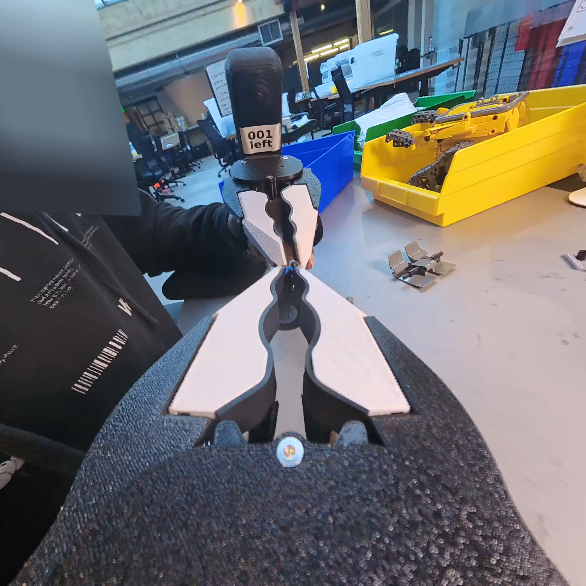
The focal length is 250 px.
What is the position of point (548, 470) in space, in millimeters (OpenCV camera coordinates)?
(145, 101, 139)

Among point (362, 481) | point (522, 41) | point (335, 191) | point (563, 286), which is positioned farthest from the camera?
point (522, 41)

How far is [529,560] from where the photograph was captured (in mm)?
41

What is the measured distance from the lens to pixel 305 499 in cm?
4.5

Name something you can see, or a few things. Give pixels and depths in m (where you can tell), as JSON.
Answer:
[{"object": "green bin", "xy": [444, 98]}, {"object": "blue bin", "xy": [330, 158], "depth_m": 0.493}, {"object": "yellow bin", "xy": [475, 177], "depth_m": 0.315}, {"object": "yellow tracked toy vehicle", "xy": [460, 127], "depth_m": 0.350}, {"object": "grey table", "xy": [475, 317], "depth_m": 0.228}]

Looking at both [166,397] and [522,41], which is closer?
[166,397]

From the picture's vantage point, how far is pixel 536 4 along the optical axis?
124.26 inches

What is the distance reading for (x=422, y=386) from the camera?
69 mm

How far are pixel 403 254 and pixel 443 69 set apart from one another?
357.7cm

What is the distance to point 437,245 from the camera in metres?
0.327

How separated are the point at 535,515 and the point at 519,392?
2.84 inches

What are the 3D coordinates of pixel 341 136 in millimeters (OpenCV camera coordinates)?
(119, -383, 602)

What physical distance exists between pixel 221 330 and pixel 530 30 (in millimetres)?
5764

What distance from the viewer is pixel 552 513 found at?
127mm

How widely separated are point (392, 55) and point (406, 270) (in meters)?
4.355

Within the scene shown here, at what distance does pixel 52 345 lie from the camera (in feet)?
0.548

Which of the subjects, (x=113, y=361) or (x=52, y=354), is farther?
(x=113, y=361)

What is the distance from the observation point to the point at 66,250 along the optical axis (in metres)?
0.202
